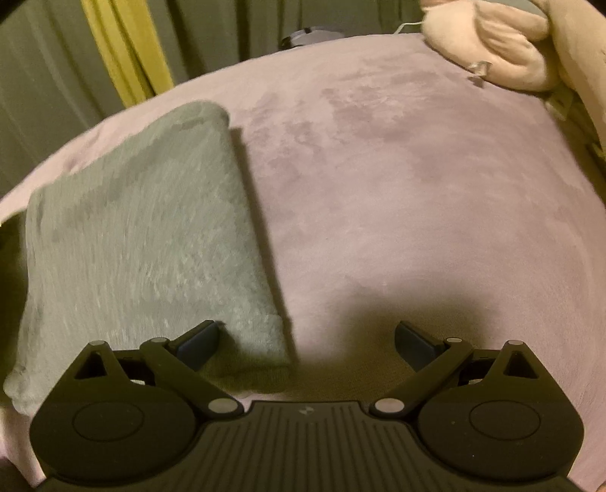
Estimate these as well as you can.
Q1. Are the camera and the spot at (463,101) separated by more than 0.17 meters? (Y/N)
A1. Y

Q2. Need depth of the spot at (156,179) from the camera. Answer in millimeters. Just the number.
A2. 216

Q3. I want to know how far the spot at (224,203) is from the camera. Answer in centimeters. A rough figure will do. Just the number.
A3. 21

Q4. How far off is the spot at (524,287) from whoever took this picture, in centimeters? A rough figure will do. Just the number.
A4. 19

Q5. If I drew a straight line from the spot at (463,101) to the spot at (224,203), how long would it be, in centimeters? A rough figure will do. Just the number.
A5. 33

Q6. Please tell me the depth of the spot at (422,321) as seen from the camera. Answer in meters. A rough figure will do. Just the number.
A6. 0.19

